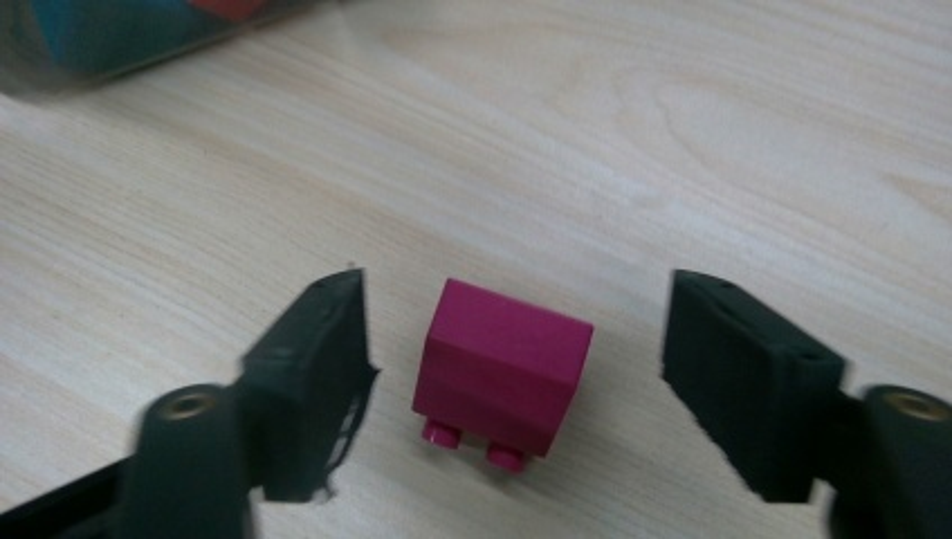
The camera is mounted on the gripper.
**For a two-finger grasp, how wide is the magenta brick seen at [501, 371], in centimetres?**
about 3.3 centimetres

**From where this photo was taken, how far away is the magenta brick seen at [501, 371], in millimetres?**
about 103 millimetres

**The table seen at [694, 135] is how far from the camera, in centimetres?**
about 14.5 centimetres

